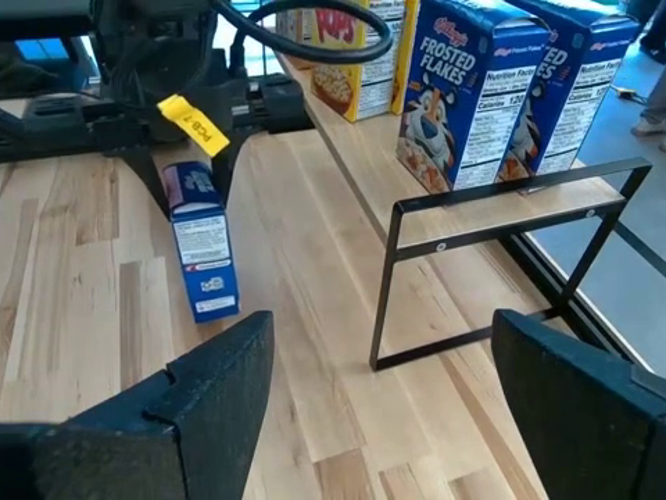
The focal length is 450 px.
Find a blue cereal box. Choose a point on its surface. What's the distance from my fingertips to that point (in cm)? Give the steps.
Where the fingertips would meet: at (391, 327), depth ~ 10.9 cm
Blue cereal box: at (200, 227), depth ~ 33.9 cm
Forward = object depth - fingertip depth = 33.9 - 10.9 = 23.0 cm
Right of the fingertips ~ -12.1 cm
Down from the fingertips ~ -3.6 cm
Total distance = sqrt(forward**2 + right**2 + down**2) = sqrt(23.0**2 + (-12.1)**2 + (-3.6)**2) = 26.2 cm
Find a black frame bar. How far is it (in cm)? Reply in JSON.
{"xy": [557, 286], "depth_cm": 45.6}
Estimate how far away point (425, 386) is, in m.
0.387
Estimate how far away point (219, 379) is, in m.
0.073
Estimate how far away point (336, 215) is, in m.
0.538
